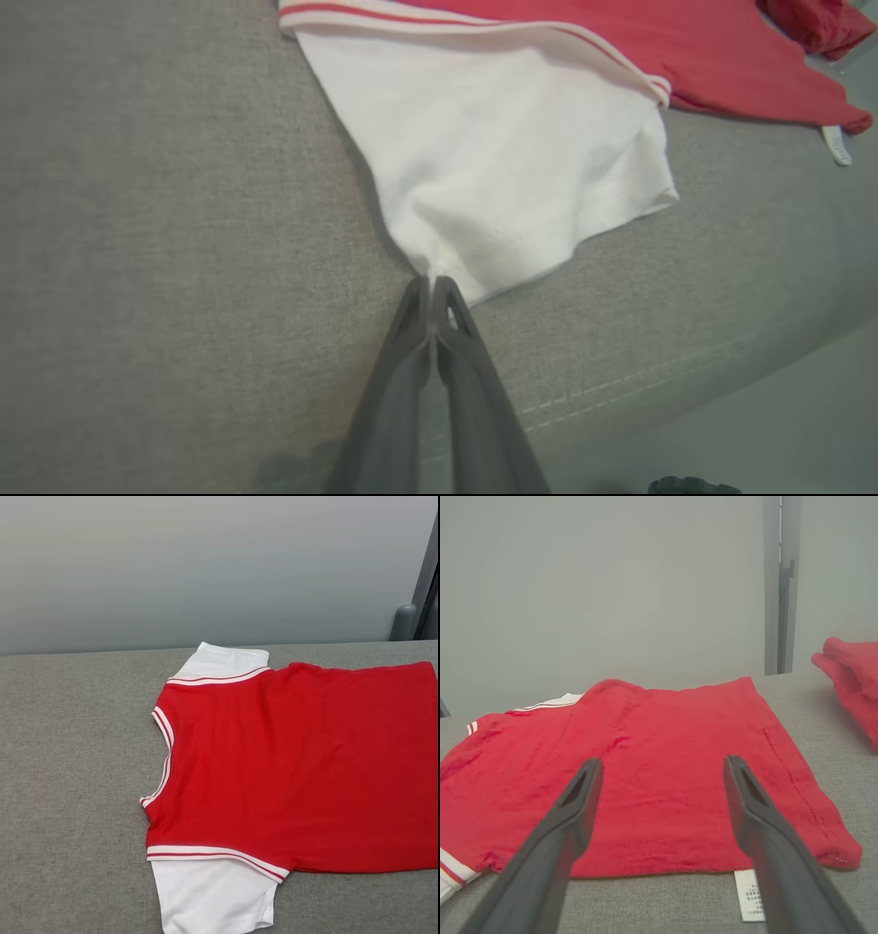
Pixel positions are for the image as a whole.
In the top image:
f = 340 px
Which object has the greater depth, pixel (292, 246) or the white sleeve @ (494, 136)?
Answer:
The white sleeve @ (494, 136).
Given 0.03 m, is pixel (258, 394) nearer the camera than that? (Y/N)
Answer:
N.
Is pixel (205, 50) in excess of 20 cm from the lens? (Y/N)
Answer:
N.
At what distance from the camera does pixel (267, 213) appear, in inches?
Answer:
3.6 in.
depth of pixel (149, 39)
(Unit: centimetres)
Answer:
9.5 cm.
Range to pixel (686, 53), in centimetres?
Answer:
18.5 cm.
